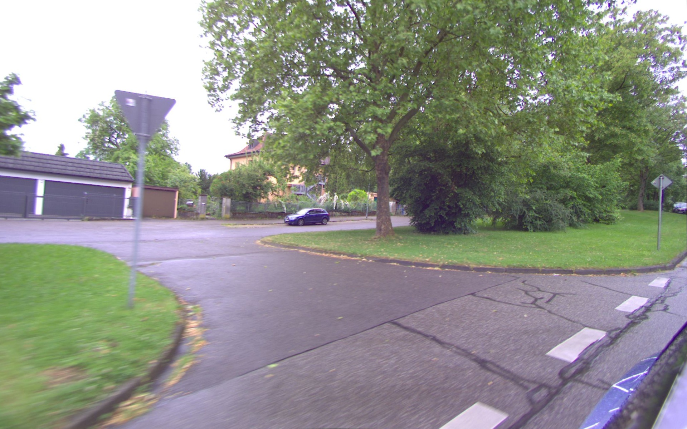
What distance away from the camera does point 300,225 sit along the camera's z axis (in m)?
29.5

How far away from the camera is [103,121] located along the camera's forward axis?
4737 cm

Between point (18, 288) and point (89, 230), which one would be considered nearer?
point (18, 288)

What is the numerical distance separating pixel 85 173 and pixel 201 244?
18209mm

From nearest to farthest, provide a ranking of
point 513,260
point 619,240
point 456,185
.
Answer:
point 513,260 → point 619,240 → point 456,185

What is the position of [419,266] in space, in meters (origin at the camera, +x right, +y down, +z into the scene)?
(2.13, 1.44, 9.41)

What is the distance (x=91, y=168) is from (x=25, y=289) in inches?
1016

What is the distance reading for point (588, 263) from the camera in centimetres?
900

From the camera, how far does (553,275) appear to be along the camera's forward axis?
27.3 ft

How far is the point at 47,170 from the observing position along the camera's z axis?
25524 mm

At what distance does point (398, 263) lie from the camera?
33.5 ft

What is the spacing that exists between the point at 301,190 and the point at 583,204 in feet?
103

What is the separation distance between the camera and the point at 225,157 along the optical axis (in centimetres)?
5081

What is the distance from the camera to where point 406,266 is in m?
9.54

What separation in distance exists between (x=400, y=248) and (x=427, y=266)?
216 cm

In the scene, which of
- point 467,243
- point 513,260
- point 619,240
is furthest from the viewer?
point 619,240

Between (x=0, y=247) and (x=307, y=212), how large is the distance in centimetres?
2030

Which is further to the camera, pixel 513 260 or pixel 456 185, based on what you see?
pixel 456 185

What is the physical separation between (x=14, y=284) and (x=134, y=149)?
46198mm

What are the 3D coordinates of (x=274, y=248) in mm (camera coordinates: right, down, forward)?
(-2644, 1484, 14492)

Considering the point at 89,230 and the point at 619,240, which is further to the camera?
the point at 89,230

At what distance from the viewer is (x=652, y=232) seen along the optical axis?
68.3 ft

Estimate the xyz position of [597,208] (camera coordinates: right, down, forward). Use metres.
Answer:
(18.30, -0.13, 25.18)
